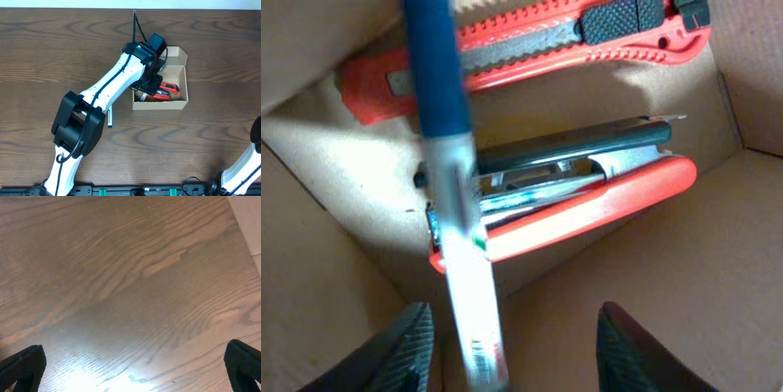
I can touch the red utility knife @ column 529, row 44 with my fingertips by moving 0.3 in right, 2.5 in up and 3.1 in forward.
